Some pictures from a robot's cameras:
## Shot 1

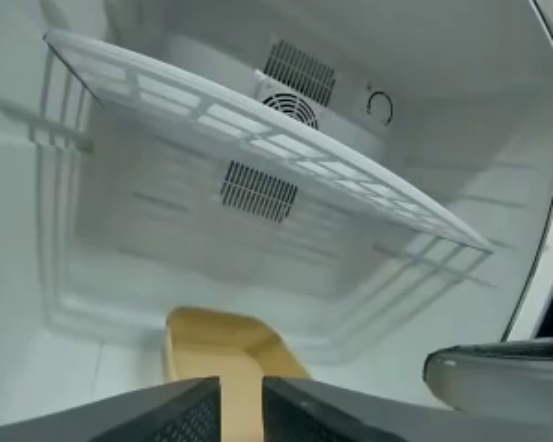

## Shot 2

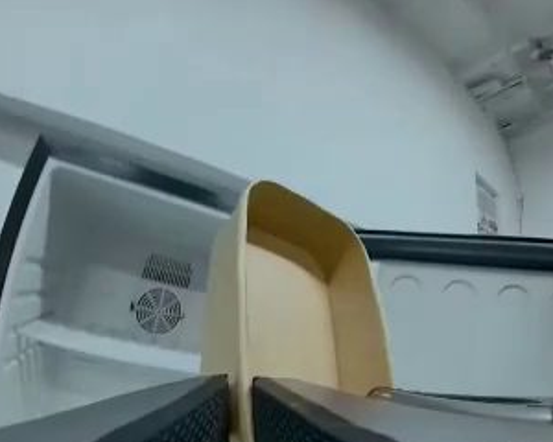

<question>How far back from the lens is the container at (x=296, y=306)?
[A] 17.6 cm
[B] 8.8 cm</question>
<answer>A</answer>
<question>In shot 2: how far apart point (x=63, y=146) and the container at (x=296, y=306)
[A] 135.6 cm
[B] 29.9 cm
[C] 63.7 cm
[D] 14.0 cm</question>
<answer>B</answer>
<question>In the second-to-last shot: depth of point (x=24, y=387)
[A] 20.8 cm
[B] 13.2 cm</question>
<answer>B</answer>
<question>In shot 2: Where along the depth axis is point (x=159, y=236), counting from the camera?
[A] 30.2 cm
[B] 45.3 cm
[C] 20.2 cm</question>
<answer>B</answer>
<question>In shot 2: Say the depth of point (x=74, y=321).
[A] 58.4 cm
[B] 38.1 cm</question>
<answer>B</answer>
